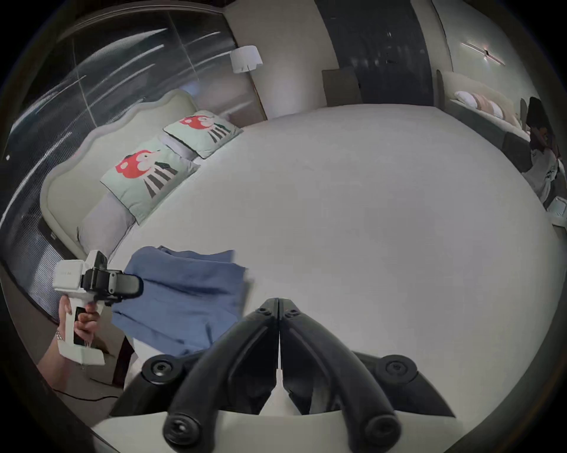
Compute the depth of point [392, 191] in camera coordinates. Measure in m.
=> 0.256
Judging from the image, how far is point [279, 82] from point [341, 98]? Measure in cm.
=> 123.2
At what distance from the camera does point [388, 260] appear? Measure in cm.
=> 18.1
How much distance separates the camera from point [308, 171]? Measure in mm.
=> 385
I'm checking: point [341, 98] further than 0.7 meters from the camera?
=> Yes
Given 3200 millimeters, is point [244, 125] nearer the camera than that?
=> Yes
